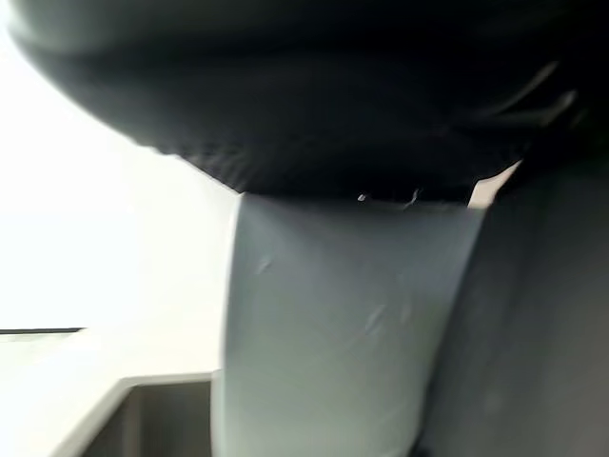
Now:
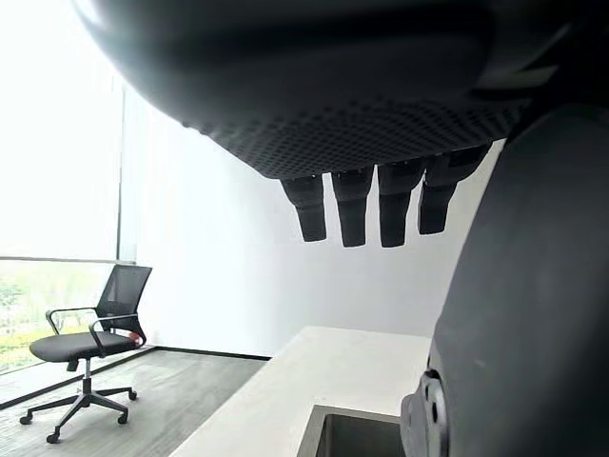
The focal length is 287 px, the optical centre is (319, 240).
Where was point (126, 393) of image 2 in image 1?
out of view
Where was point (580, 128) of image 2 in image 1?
on the gripper
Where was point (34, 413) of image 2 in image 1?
out of view
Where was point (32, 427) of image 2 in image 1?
out of view
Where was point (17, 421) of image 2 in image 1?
out of view
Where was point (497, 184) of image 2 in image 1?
on the gripper
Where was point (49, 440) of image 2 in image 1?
out of view
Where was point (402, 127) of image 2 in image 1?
on the gripper
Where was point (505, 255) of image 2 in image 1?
on the gripper
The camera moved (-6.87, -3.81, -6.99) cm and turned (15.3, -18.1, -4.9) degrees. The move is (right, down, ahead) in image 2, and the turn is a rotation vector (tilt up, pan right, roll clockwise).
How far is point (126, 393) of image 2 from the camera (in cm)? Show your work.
Same point in image 1: out of view, so can't triangulate
Depth by eye ≈ 166.4 cm
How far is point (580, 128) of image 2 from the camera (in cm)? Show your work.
Same point in image 1: it moves with the camera, so can't triangulate
Depth by eye ≈ 4.7 cm
